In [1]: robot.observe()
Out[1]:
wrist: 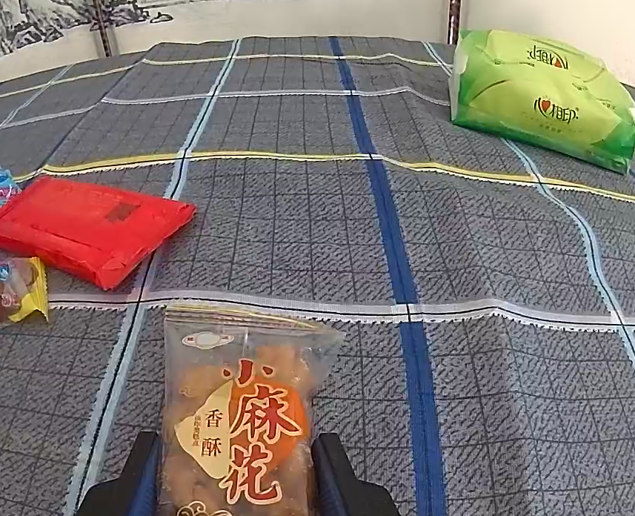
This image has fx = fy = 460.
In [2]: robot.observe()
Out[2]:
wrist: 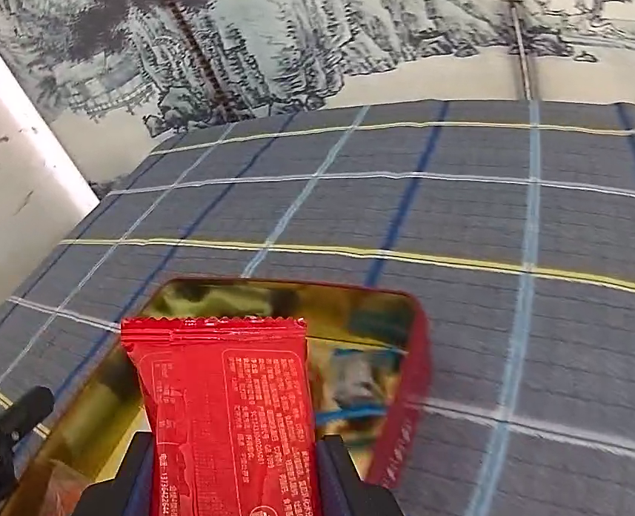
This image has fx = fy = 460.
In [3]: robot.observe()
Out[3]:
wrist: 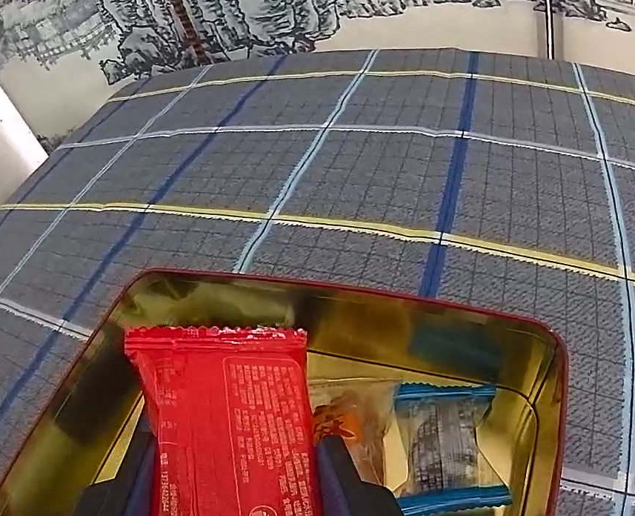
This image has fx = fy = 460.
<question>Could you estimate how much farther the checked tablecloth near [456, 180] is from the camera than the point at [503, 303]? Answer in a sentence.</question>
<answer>The checked tablecloth near [456, 180] is farther by 6.9 cm.</answer>
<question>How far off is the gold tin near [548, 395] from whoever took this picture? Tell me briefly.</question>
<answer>Maybe 13.8 cm.</answer>
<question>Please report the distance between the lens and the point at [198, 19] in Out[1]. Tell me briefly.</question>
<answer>56.2 cm or so.</answer>
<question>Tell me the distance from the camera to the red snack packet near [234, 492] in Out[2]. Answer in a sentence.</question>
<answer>The depth is 9.9 cm.</answer>
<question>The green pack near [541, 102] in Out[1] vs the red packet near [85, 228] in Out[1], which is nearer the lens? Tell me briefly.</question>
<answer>the red packet</answer>
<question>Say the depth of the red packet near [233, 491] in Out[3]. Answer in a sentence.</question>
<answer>I'd say 10.1 cm.</answer>
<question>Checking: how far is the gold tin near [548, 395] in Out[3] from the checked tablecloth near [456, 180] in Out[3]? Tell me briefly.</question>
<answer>About 16.2 cm, straight-line.</answer>
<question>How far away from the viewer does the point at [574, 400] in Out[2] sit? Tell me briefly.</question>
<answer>About 20.2 cm.</answer>
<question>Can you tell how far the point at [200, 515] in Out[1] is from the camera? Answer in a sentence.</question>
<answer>It's roughly 9.0 cm from the lens.</answer>
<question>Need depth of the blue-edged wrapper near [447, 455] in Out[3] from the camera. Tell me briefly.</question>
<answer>Close to 13.5 cm.</answer>
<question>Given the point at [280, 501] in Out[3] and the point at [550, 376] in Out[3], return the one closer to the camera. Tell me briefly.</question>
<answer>The point at [280, 501] in Out[3], it seems.</answer>
